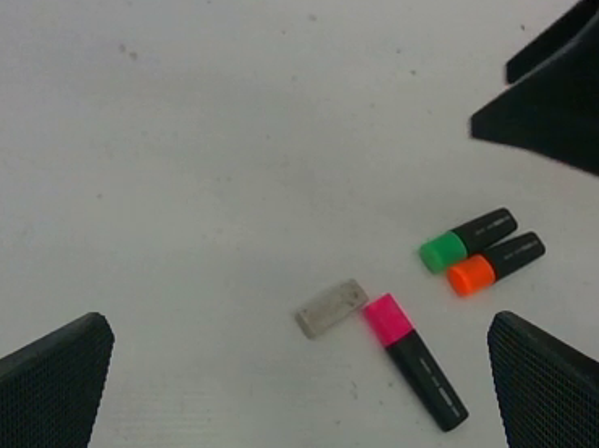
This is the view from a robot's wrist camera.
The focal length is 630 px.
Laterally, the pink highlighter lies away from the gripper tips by 2.4 inches to the right.
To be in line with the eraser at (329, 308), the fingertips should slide 0.4 inches to the right.
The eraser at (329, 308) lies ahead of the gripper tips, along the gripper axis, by 7.3 inches.
